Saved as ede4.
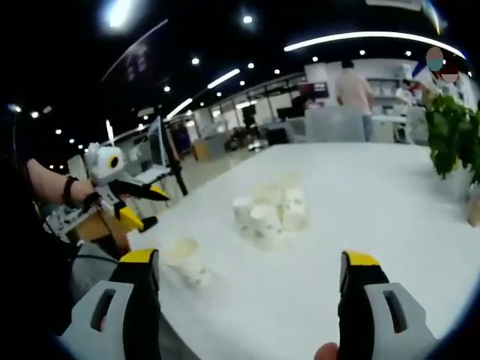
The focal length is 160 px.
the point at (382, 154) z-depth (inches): 23.1
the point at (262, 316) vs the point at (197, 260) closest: point at (262, 316)
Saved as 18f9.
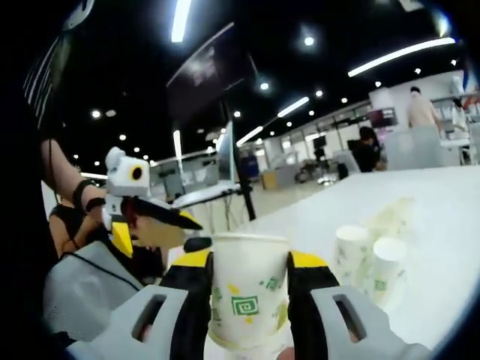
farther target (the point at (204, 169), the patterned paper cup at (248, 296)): point at (204, 169)
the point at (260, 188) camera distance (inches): 224.0
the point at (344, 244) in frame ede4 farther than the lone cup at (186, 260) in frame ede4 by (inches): 1.9
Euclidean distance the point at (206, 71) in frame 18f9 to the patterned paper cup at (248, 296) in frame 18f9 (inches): 30.9
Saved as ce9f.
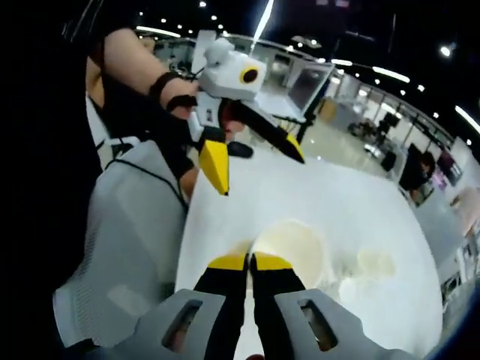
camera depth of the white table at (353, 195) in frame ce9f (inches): 20.2
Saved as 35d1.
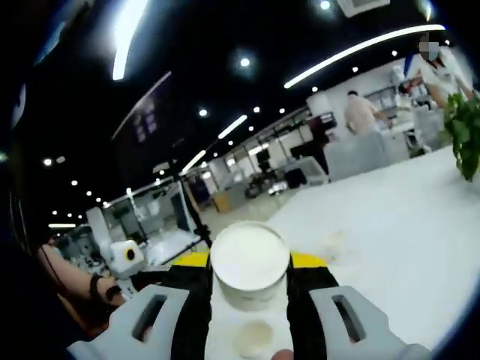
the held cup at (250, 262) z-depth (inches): 3.5
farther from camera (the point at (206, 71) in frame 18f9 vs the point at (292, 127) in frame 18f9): point at (292, 127) in frame 18f9
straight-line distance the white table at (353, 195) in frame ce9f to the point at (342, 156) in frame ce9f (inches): 114.8
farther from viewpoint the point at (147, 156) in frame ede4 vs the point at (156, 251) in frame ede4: point at (147, 156) in frame ede4
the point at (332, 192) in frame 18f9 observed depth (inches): 28.3
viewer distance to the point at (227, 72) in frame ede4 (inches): 154.0
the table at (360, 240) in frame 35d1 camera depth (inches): 14.4
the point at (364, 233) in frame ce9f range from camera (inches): 15.2
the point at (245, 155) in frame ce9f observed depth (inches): 20.2
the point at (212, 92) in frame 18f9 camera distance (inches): 23.1
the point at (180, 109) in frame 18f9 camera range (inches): 29.4
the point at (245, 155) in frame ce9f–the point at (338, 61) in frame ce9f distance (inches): 223.1
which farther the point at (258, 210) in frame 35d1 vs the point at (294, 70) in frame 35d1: point at (258, 210) in frame 35d1
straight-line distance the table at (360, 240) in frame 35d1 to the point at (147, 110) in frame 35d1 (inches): 38.4
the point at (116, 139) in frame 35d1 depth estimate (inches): 27.1
